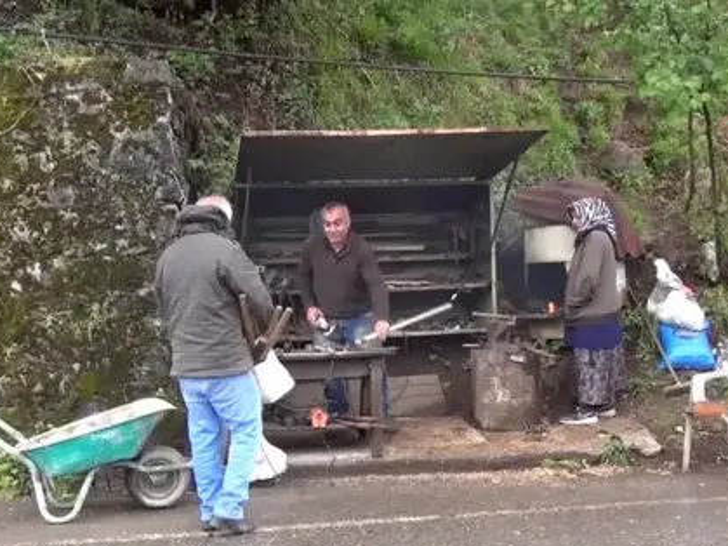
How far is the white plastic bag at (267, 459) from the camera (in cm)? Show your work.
Endpoints: (264, 436), (264, 481)
True span ≈ 27.8 cm
Apparent span = 481 - 436 = 45 px
Focal length ≈ 1120 px
Distance = focal length * true span / apparent span = 1120 * 27.8 / 45 = 691.9 cm
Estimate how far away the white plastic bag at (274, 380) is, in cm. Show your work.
Endpoints: (258, 363), (283, 397)
True span ≈ 25.8 cm
Apparent span = sqrt((283 - 258)^2 + (397 - 363)^2) = 42 px
Distance = focal length * true span / apparent span = 1120 * 25.8 / 42 = 688.0 cm
